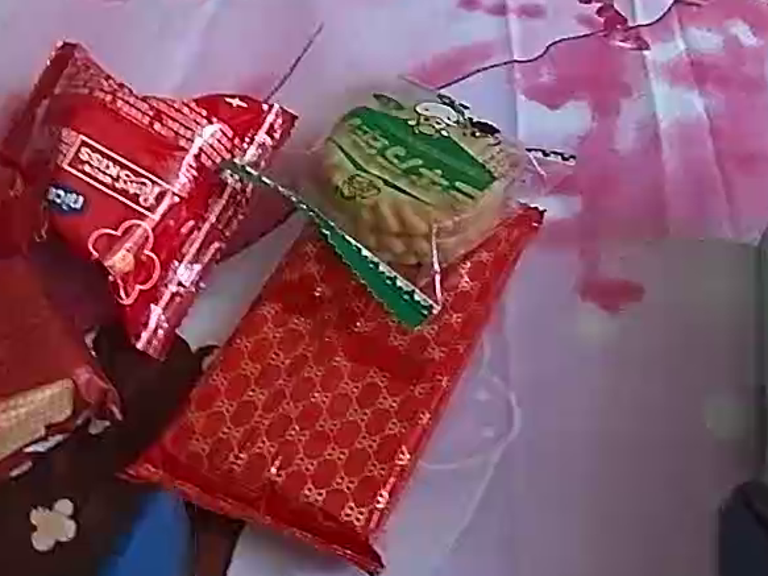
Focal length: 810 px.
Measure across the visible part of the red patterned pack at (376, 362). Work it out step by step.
True size: about 5.3 cm
Edge pixels: (251, 305), (449, 396)
Apparent size = sqrt((449 - 251)^2 + (396 - 305)^2) = 218 px
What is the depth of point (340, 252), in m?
0.189
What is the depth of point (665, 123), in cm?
25.5
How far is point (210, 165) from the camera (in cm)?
20.2
